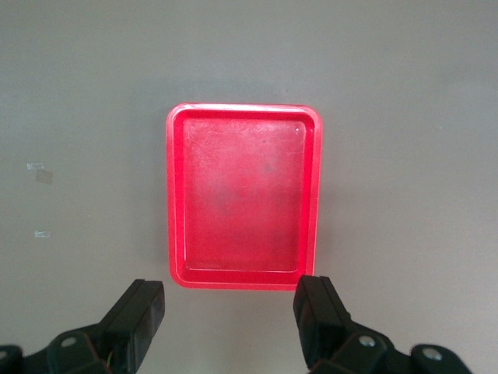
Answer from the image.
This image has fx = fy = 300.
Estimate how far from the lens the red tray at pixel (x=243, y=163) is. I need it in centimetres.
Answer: 54.5 cm.
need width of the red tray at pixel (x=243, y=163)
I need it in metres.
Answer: 0.264 m.
